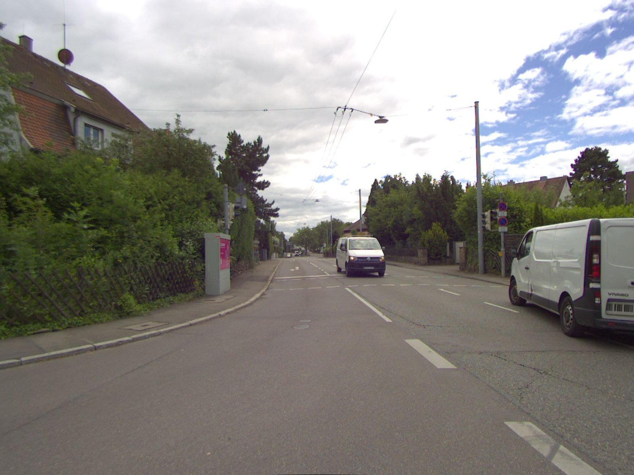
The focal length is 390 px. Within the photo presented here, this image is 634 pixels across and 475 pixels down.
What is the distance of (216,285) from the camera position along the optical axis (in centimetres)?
1229

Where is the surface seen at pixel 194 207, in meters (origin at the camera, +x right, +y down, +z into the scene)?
(-4.29, -1.01, 13.74)

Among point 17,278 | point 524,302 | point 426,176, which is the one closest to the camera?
point 17,278

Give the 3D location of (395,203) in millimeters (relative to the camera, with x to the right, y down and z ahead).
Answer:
(7779, -3231, 38656)

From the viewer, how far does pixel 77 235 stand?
367 inches

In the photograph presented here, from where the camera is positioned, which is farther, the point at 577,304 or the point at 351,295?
the point at 351,295

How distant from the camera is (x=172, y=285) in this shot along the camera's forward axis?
1076 cm

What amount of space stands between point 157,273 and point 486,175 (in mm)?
17258

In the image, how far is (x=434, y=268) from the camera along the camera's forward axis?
921 inches

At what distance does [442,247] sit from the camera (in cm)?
2945

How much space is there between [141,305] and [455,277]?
13656 millimetres

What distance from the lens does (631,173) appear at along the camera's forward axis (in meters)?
52.1

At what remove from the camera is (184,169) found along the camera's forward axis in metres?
14.9

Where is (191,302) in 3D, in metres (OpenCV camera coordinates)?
(-3.24, 1.62, 10.11)

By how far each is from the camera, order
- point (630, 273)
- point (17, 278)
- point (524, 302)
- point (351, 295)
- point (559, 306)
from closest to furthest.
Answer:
point (630, 273), point (559, 306), point (17, 278), point (524, 302), point (351, 295)

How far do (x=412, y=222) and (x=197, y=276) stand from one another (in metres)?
25.9

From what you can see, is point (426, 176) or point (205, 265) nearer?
point (205, 265)

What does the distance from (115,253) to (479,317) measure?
8.39 metres

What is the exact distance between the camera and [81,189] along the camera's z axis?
11085 millimetres

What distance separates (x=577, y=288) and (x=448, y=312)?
2671 mm

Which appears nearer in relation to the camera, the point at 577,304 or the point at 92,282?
the point at 577,304

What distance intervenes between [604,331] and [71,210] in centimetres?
1289

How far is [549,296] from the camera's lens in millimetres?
7368
